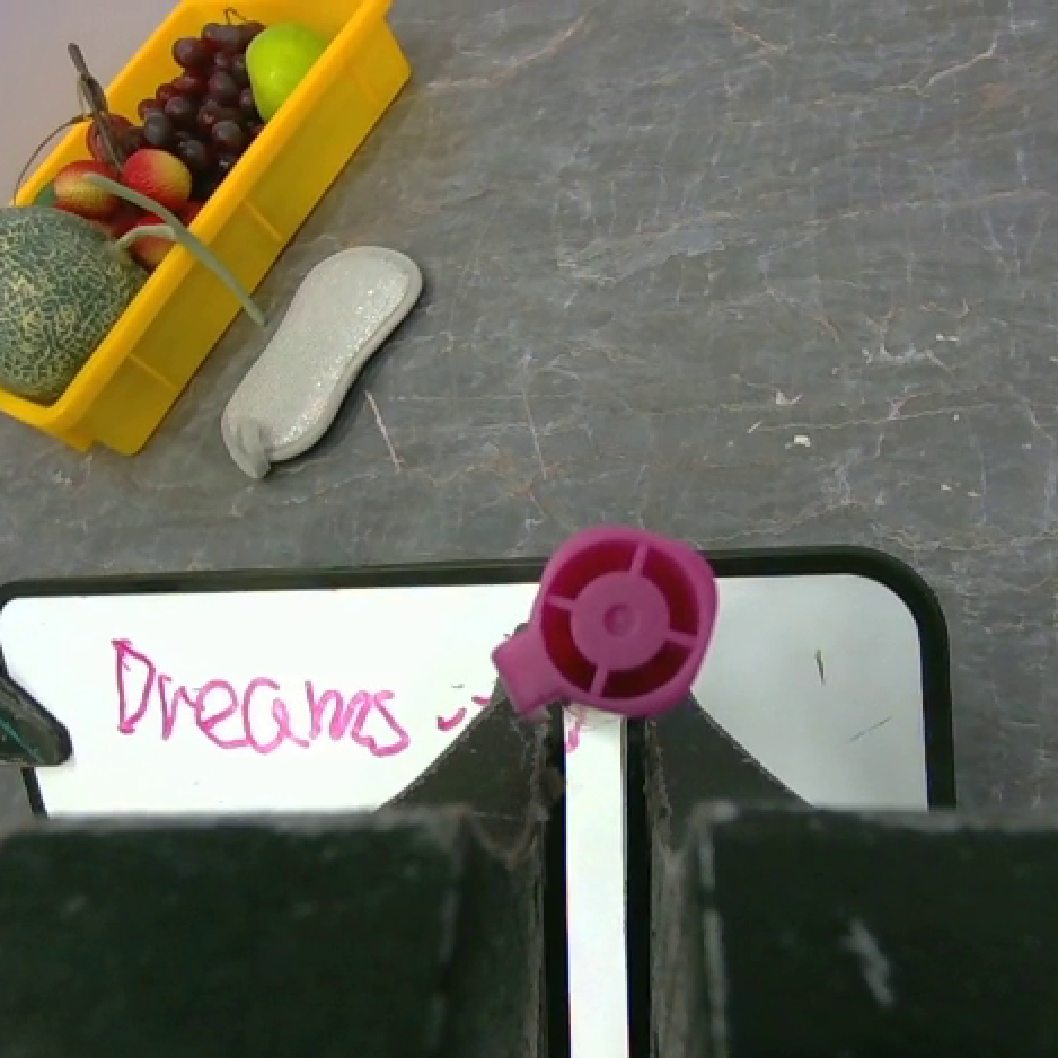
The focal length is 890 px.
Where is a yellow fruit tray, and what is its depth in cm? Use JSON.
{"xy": [181, 310], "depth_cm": 54.3}
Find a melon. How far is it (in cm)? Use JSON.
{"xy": [37, 283], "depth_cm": 49.5}
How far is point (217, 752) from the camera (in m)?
0.264
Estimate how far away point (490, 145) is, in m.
0.568
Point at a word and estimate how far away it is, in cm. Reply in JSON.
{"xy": [251, 716], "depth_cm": 25.6}
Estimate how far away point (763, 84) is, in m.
0.498
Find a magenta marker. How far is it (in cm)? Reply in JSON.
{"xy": [612, 641], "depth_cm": 8.5}
